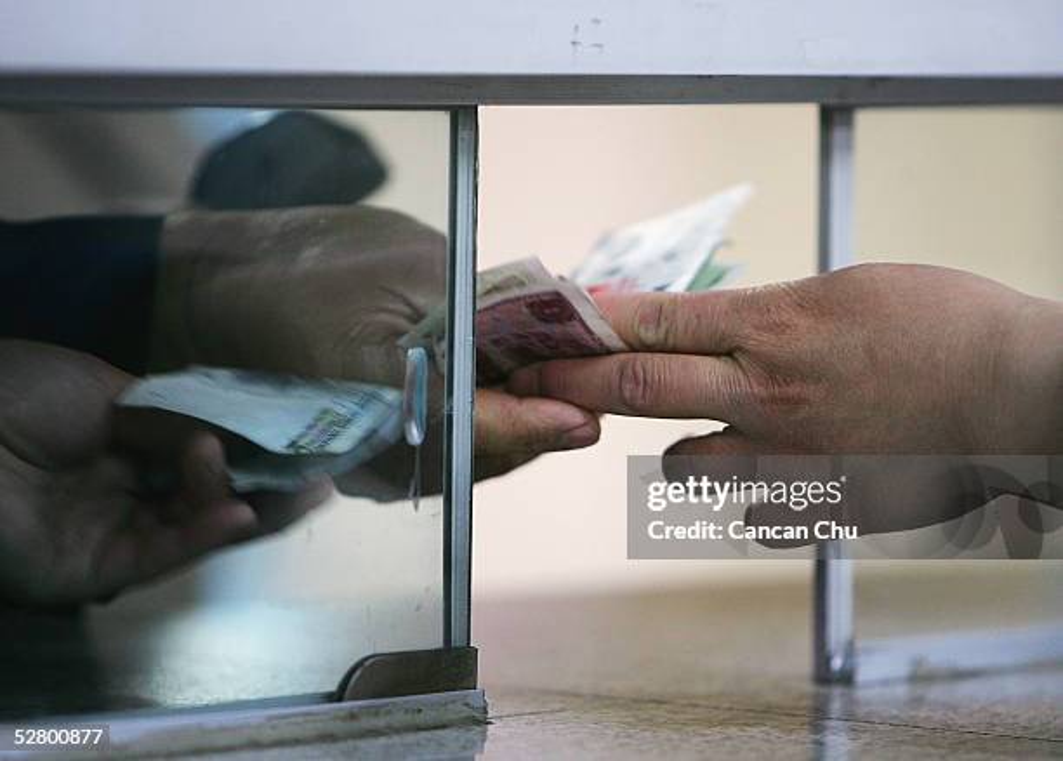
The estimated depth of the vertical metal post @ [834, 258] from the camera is 32.6 in.
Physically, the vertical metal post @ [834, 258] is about 8.7 in in length.
